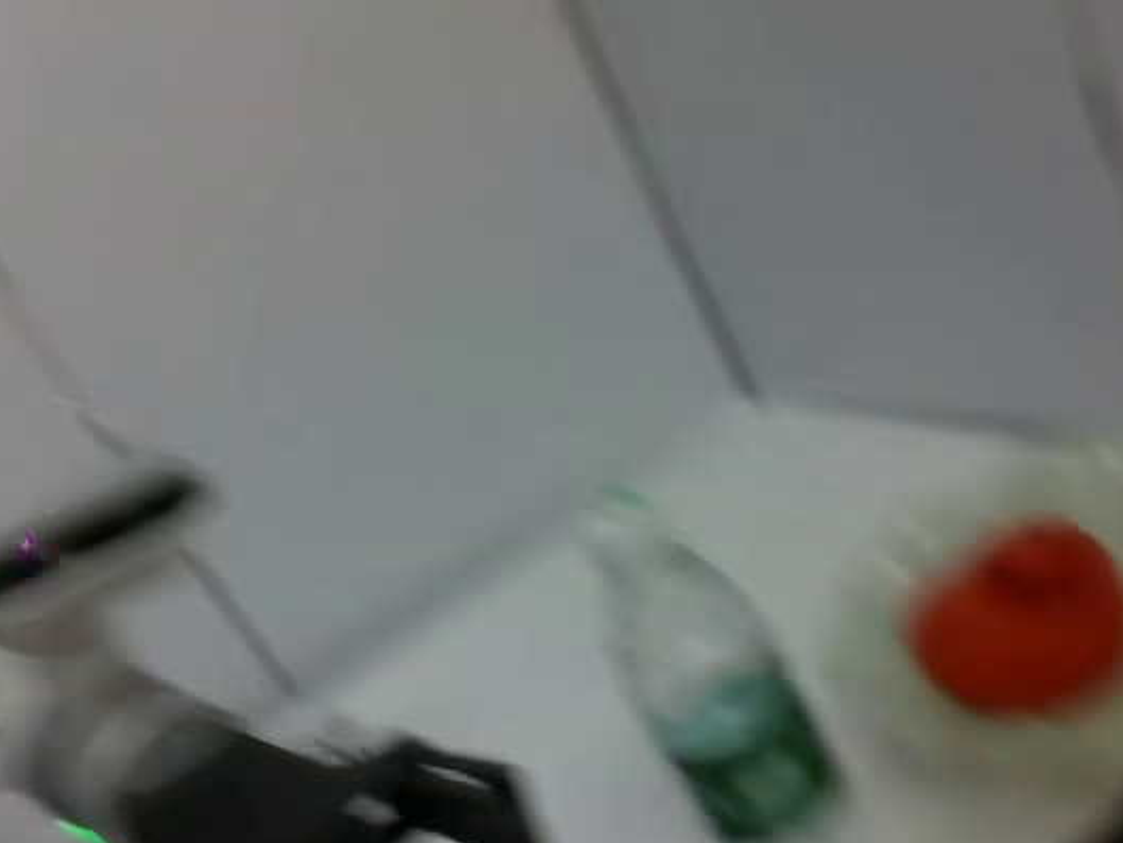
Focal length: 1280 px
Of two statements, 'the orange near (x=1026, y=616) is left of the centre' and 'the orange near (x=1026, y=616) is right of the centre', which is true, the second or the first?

The second.

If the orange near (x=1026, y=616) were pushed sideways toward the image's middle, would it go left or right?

Left.

